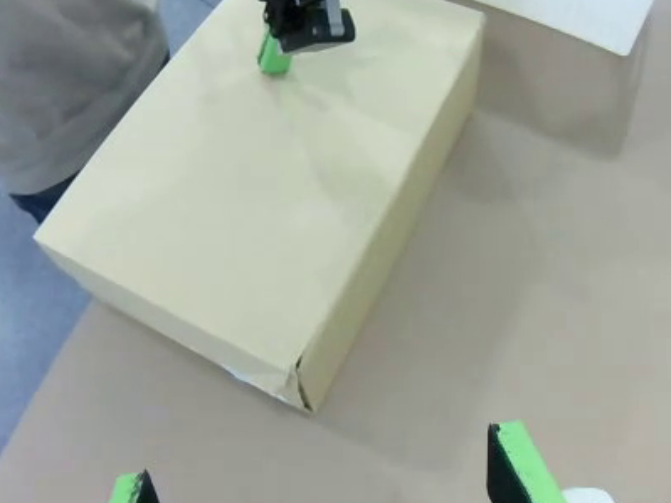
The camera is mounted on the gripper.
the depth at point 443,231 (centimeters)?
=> Close to 52.5 cm.
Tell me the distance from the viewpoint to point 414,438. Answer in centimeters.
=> 44.3 cm.
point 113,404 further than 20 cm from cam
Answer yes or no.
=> yes
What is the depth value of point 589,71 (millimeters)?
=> The depth is 612 mm.
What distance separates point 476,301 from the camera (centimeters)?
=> Maybe 49.3 cm.
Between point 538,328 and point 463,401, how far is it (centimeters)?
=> The distance is about 9.0 cm.
